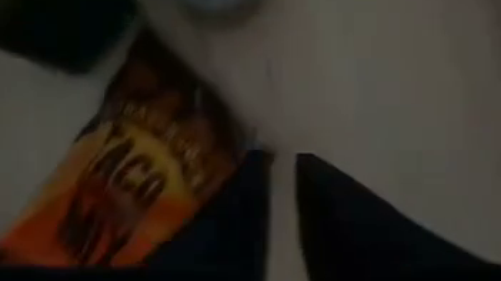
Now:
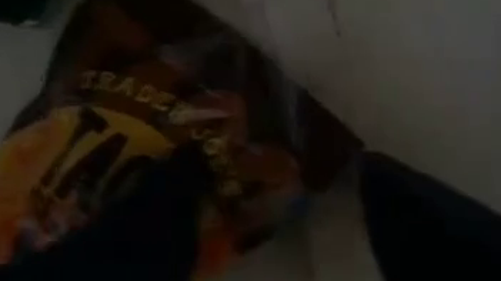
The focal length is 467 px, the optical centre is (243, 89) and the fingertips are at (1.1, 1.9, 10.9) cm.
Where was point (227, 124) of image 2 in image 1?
[199, 140]
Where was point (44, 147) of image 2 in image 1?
[93, 146]
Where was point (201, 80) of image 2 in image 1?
[187, 111]
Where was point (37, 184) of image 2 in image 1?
[87, 165]
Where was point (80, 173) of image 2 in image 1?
[106, 160]
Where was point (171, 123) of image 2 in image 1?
[167, 136]
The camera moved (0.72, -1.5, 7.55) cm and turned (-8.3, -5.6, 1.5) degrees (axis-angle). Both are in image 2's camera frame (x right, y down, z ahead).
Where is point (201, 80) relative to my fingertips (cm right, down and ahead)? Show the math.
In image 1: (187, 111)
Lens distortion: small
With the camera's turn undone = (187, 111) rotated by (8.3, 5.6, -1.5) degrees = (233, 44)
Disparity in y = 44 − 80 = -36 px
Pixels from centre = 44 − 89 = -45 px
Depth = (focal length × move down − pixels from centre × move ahead) / disparity = (467 × (-1.5) − (-45) × 7.55) / (-36) = (-700.5 − (-339.75)) / (-36) = -360.75 / (-36) = 10.0 cm
Right of the camera = (x − centre x) × depth / focal length = (201 − 243) × 10.0 / 467 = -0.9 cm
Down from the camera = (y − centre y) × depth / focal length = (80 − 89) × 10.0 / 467 = -0.2 cm
From the fingertips = (right, down, depth) − fingertips = (-0.9, -0.2, 10.0) − (1.1, 1.9, 10.9) = (-2.0, -2.1, -0.9) cm
Would the fingertips close on that exact spot? no
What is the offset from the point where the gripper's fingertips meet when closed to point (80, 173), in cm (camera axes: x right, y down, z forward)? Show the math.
In image 1: (106, 160)
Lens distortion: small
With the camera's turn undone = (106, 160) rotated by (8.3, 5.6, -1.5) degrees = (157, 94)
Disparity in y = 94 − 173 = -79 px
Pixels from centre = 94 − 89 = 5 px
Depth = (focal length × move down − pixels from centre × move ahead) / disparity = (467 × (-1.5) − 5 × 7.55) / (-79) = (-700.5 − 37.75) / (-79) = -738.25 / (-79) = 9.3 cm
Right of the camera = (x − centre x) × depth / focal length = (80 − 243) × 9.3 / 467 = -3.2 cm
Down from the camera = (y − centre y) × depth / focal length = (173 − 89) × 9.3 / 467 = 1.7 cm
From the fingertips = (right, down, depth) − fingertips = (-3.2, 1.7, 9.3) − (1.1, 1.9, 10.9) = (-4.3, -0.2, -1.6) cm
Would the fingertips close on that exact spot? maybe
